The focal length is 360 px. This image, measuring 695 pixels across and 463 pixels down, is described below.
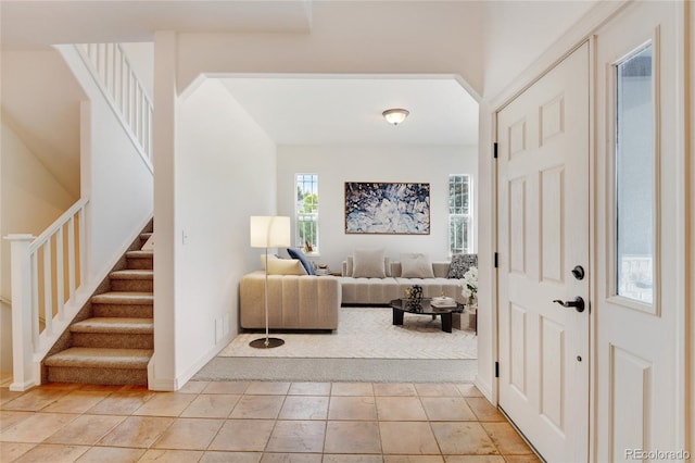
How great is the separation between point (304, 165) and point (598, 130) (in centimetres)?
564

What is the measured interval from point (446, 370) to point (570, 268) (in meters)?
1.77

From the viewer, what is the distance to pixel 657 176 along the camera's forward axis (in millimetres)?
1191

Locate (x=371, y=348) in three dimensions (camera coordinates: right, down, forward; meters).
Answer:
(0.25, 1.19, 3.65)

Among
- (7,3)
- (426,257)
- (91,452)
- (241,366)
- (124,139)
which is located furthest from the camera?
(426,257)

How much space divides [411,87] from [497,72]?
1.58 m

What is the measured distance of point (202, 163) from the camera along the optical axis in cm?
326

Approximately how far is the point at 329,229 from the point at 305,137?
5.65 feet

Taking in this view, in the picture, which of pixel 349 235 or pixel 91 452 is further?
pixel 349 235

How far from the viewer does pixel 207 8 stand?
2342mm

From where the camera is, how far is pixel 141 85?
4293mm

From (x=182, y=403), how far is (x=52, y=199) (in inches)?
124

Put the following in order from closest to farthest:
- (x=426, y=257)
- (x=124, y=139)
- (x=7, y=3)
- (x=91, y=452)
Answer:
1. (x=91, y=452)
2. (x=7, y=3)
3. (x=124, y=139)
4. (x=426, y=257)

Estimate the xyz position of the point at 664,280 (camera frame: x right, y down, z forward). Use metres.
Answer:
(1.02, 0.16, 1.16)

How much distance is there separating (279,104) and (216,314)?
2.61m

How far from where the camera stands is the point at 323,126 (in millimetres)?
5469

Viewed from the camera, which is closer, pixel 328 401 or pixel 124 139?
pixel 328 401

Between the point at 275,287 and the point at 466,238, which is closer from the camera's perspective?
the point at 275,287

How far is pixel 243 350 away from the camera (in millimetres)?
3598

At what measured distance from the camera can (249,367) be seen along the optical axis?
3.12 metres

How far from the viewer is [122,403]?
247cm

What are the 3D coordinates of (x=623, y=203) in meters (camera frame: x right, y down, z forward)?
(1.05, -0.11, 1.37)

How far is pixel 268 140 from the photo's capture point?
20.0 feet
